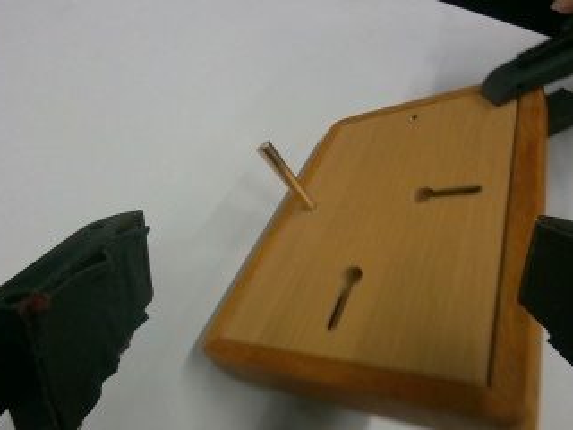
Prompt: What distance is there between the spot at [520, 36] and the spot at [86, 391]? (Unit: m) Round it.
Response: 0.49

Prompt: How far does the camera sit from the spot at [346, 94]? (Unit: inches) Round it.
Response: 12

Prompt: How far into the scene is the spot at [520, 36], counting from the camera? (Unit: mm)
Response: 401

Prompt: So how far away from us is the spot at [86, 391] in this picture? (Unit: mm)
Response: 68

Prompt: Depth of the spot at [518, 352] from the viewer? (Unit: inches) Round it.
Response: 4

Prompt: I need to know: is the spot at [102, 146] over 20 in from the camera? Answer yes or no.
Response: no

